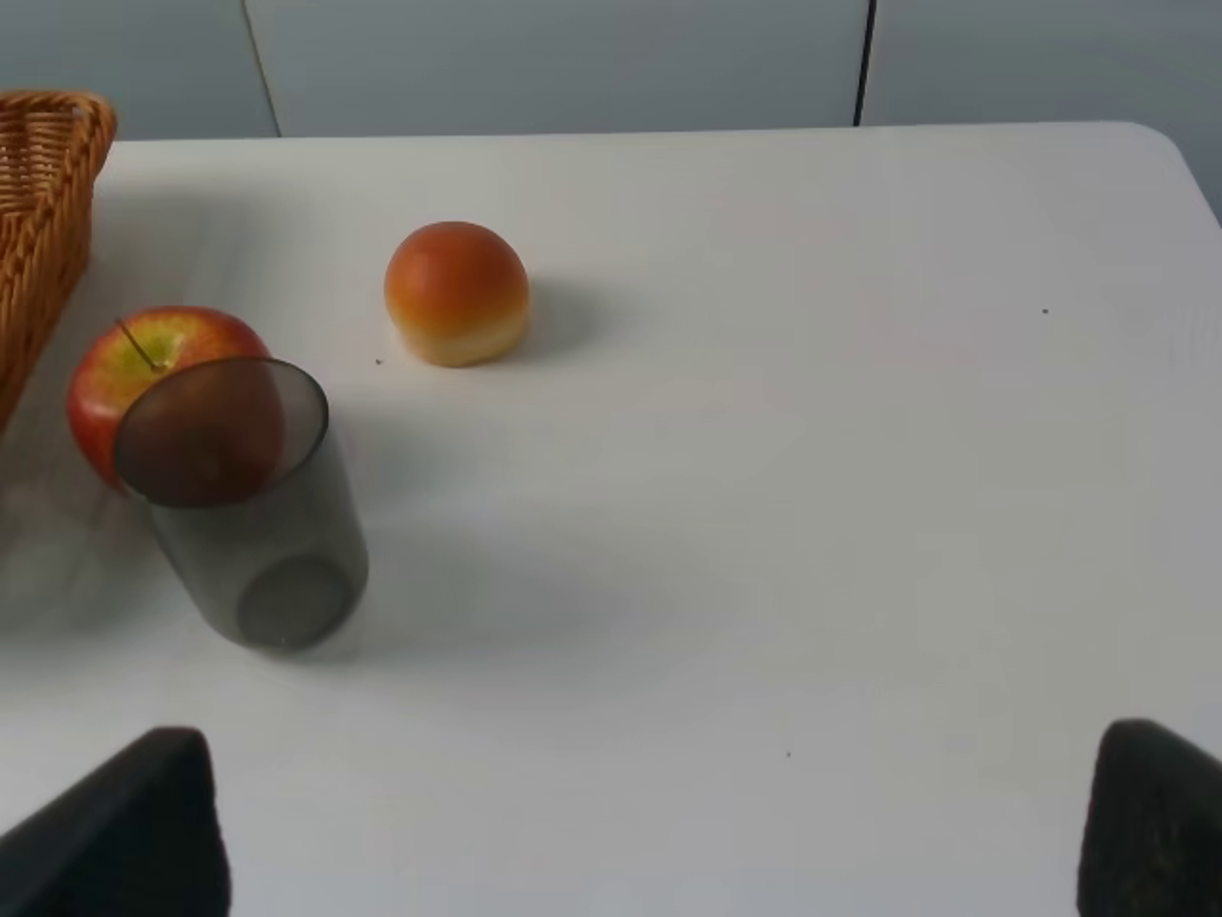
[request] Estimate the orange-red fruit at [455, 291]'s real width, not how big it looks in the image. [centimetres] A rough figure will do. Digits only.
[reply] 7
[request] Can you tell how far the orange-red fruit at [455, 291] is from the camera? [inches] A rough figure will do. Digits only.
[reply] 20
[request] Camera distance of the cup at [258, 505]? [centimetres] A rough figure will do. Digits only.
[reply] 36
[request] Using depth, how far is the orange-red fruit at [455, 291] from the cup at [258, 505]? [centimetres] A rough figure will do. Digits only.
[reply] 18
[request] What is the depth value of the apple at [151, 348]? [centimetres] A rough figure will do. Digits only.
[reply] 45
